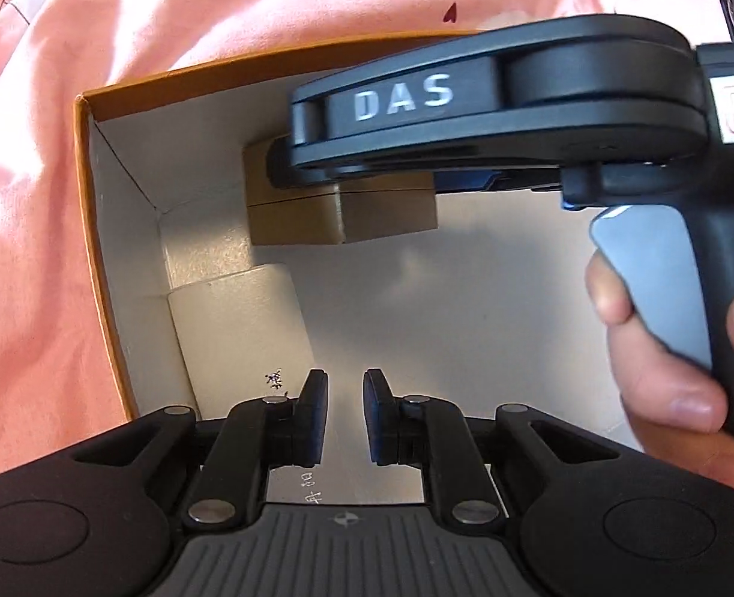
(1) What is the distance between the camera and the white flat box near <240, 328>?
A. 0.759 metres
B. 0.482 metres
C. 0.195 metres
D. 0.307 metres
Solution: C.
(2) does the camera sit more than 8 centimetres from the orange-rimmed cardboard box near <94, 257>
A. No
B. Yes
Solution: B.
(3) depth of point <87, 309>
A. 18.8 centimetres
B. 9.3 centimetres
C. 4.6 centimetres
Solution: A.
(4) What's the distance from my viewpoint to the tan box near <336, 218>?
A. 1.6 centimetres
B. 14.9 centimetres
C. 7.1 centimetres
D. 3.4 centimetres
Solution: B.
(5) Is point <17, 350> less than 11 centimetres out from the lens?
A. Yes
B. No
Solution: B.
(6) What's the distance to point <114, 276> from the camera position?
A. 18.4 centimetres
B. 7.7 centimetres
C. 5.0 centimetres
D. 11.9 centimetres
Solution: D.
